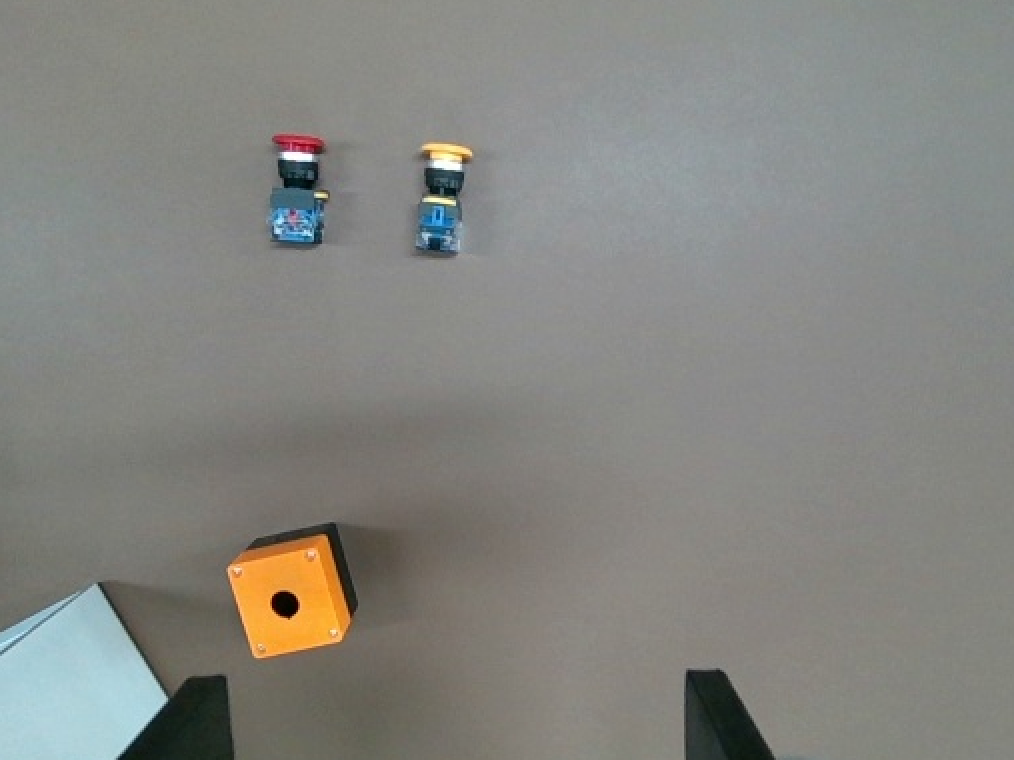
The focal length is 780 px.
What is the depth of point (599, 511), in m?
0.640
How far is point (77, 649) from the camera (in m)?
0.587
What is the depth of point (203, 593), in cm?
65.4
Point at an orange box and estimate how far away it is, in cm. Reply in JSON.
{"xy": [293, 587], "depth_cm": 58.8}
